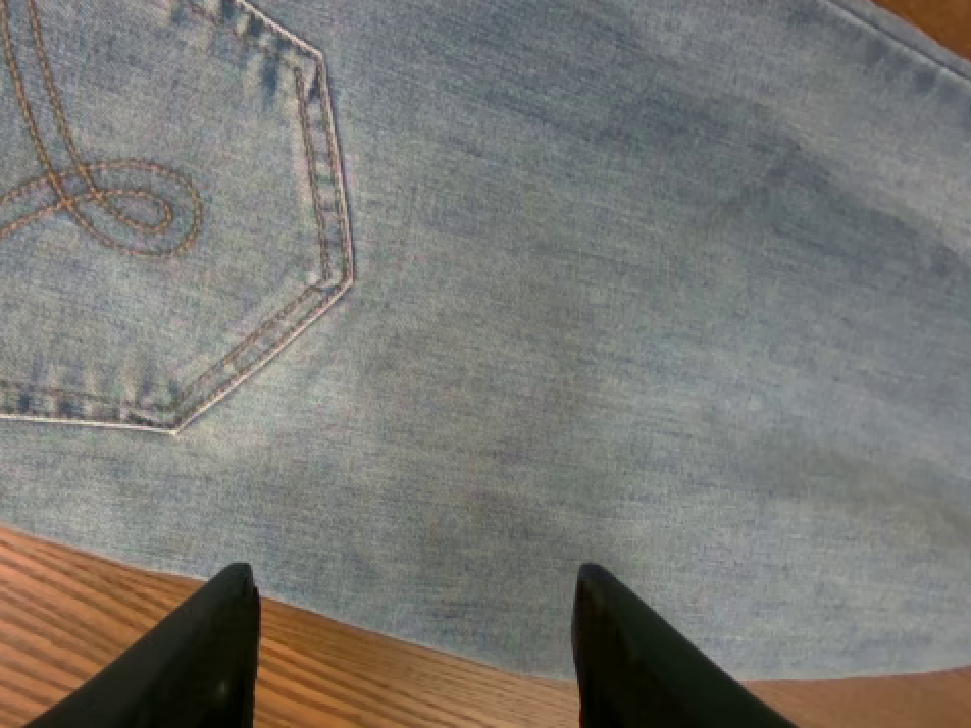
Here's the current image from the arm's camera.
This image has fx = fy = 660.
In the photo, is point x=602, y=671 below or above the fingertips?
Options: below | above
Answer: below
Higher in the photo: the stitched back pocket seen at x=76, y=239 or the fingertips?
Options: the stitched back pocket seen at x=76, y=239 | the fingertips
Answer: the stitched back pocket seen at x=76, y=239
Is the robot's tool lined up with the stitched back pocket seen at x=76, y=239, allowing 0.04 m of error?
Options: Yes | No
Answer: No
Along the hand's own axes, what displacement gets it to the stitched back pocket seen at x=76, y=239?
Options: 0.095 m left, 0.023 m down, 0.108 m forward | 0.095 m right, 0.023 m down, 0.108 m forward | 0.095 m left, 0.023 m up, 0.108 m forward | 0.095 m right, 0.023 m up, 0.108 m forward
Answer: 0.095 m left, 0.023 m up, 0.108 m forward
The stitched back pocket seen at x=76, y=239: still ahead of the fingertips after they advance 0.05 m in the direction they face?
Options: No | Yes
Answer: Yes
